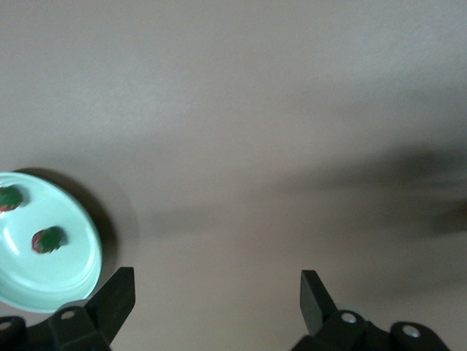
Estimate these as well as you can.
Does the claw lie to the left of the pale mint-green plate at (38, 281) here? Nope
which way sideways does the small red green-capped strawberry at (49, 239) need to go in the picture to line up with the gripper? Right
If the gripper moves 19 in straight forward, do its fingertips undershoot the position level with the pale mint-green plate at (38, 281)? Nope
